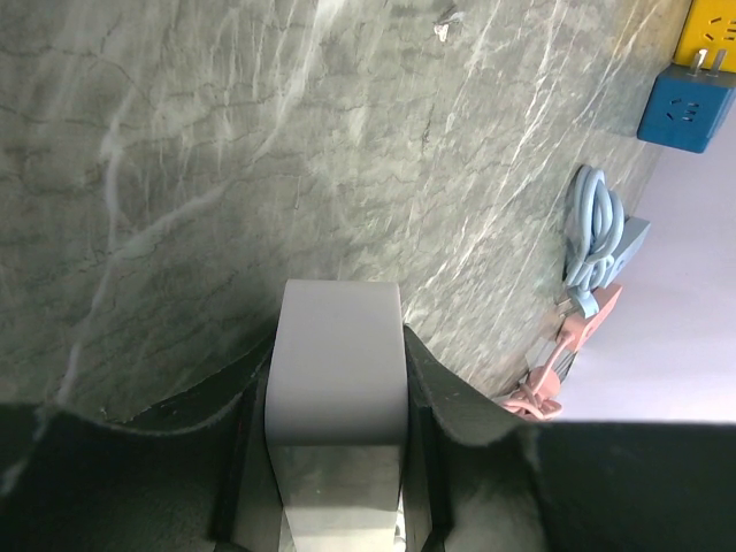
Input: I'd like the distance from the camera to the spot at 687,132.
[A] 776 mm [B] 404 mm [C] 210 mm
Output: B
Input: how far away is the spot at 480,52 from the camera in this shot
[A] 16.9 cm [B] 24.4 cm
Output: A
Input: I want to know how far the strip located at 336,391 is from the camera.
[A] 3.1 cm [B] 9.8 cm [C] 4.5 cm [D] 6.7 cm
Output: B
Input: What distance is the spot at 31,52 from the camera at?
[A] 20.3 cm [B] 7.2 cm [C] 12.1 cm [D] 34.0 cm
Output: B
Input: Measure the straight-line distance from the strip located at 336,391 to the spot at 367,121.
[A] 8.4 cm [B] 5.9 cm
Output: A
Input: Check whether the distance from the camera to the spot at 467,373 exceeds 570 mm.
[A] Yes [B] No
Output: B
